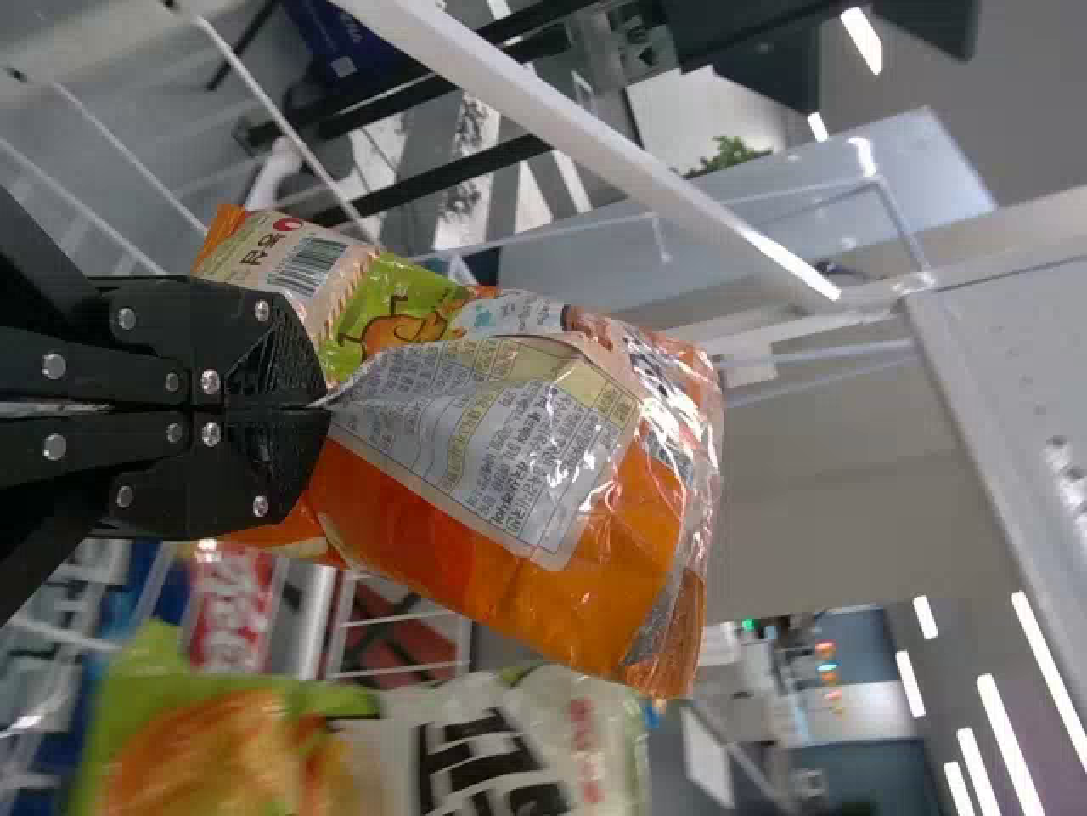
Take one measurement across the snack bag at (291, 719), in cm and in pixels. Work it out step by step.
Real size ~ 20.7 cm
Endpoints: (94, 719), (641, 719)
Size in the image = 641 - 94 = 547 px
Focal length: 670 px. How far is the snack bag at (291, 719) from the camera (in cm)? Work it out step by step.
Depth = focal length * real size / size in the image = 670 * 20.7 / 547 = 25.4 cm
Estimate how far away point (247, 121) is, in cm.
185.5
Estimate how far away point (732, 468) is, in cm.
152.3
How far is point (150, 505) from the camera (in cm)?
12.0
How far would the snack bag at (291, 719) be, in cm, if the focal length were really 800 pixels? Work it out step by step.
Depth = focal length * real size / size in the image = 800 * 20.7 / 547 = 30.3 cm
